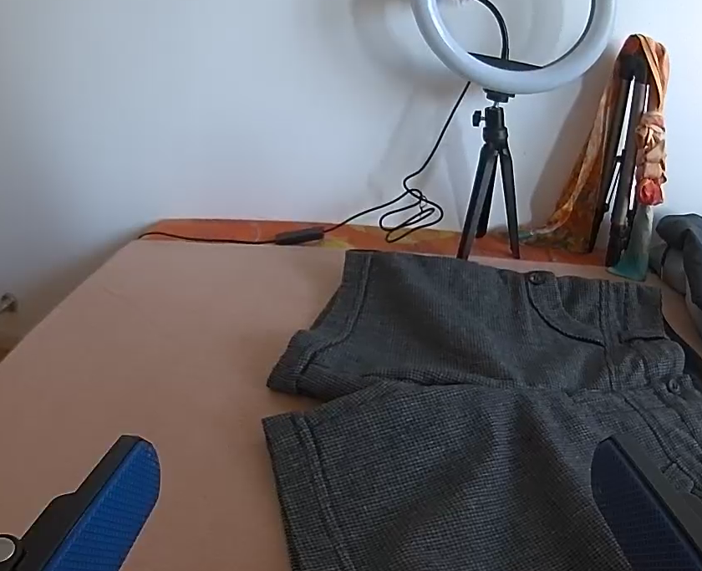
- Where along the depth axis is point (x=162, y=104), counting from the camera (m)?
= 0.716
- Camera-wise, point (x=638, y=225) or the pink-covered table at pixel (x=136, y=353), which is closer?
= pink-covered table at pixel (x=136, y=353)
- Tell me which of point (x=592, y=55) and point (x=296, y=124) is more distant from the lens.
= point (x=296, y=124)
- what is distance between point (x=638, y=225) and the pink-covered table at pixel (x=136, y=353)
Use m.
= 0.608
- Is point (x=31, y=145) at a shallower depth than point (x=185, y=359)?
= No.
